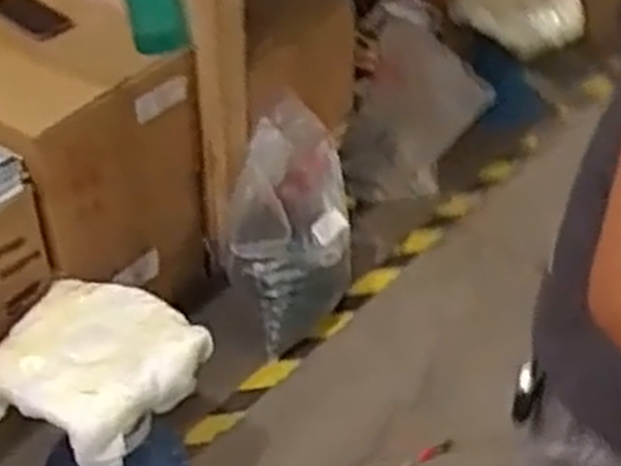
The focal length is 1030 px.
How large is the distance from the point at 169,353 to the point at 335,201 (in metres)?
0.572

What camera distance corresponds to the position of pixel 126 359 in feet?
4.884

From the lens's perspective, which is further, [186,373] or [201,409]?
[201,409]

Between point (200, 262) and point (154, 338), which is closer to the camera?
point (154, 338)

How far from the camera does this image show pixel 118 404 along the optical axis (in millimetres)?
1414

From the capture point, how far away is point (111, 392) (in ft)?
4.642

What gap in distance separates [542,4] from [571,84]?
0.213 m

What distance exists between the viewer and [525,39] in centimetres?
245.5

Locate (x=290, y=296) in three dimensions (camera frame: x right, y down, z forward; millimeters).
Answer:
(-37, 120, 1939)

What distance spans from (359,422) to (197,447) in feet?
1.078

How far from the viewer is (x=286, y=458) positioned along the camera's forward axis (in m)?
1.863

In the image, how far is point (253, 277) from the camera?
1.905 m

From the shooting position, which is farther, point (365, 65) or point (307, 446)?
point (365, 65)

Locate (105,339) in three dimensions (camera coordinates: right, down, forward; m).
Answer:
(-0.301, 0.157, 1.503)

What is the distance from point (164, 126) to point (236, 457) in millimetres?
602

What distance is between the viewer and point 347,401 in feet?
6.500

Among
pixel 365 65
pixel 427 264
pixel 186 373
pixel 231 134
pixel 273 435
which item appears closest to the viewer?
pixel 186 373

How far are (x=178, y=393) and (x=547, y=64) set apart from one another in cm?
141.7

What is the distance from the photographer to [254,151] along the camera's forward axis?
1782mm

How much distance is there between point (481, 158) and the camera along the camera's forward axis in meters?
2.578

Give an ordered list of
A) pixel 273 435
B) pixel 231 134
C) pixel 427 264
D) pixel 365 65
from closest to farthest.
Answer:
pixel 231 134
pixel 273 435
pixel 427 264
pixel 365 65

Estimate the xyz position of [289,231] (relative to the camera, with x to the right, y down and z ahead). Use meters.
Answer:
(-0.040, -0.003, 1.946)

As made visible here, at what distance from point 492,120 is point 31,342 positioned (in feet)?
4.720
